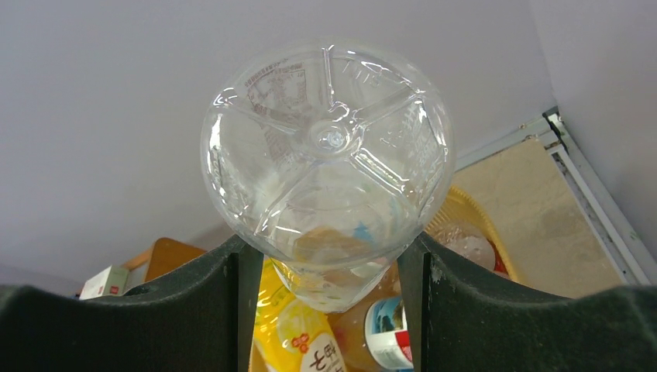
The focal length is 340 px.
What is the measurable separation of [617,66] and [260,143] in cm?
34.8

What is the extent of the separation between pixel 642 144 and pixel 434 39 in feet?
0.82

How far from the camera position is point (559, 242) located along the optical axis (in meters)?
0.45

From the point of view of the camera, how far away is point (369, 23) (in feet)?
1.33

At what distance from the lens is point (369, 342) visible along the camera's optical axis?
0.954 ft

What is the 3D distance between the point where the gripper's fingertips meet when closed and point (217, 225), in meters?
0.65

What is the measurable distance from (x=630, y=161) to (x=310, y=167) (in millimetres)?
429

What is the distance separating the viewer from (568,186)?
0.48 metres

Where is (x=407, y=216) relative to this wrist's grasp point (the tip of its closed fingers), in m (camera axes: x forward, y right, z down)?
(-0.053, 0.023, -0.008)

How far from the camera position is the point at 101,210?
0.66 meters

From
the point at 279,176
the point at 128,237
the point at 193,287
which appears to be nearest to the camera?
the point at 193,287

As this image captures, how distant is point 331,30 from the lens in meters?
0.41

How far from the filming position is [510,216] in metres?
0.51

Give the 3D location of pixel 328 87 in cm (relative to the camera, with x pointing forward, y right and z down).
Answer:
(10.5, -0.2, -3.3)

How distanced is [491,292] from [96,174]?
679 millimetres

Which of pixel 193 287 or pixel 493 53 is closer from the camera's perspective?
pixel 193 287

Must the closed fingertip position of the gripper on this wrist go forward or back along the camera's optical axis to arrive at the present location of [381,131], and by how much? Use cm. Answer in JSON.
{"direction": "back", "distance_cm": 4.5}

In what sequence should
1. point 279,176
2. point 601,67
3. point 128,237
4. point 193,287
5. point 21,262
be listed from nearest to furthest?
point 193,287
point 279,176
point 601,67
point 128,237
point 21,262

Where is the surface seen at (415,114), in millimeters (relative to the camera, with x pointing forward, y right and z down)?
(107, 26, -24)

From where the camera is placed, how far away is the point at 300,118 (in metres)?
0.10

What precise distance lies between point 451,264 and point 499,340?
3.5 centimetres

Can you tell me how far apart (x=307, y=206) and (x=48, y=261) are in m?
1.02

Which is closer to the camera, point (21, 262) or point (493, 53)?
point (493, 53)

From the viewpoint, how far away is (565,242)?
45.0 centimetres

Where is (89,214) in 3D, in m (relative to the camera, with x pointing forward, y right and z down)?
(0.668, -0.496, 0.048)

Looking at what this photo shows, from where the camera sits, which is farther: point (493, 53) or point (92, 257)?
point (92, 257)

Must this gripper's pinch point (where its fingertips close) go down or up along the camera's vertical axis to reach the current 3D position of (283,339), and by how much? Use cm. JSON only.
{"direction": "down", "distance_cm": 10.6}
